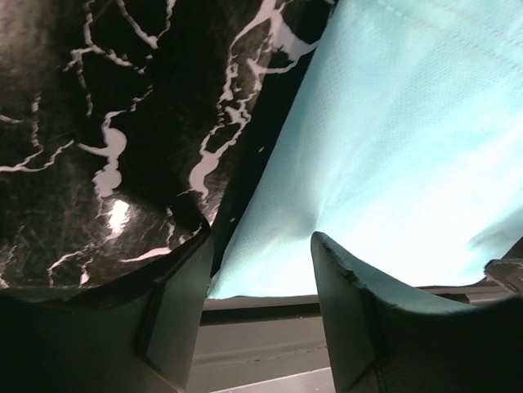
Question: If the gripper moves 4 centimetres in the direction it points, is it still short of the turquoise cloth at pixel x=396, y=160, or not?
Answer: no

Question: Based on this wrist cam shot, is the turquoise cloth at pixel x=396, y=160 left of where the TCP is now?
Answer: no

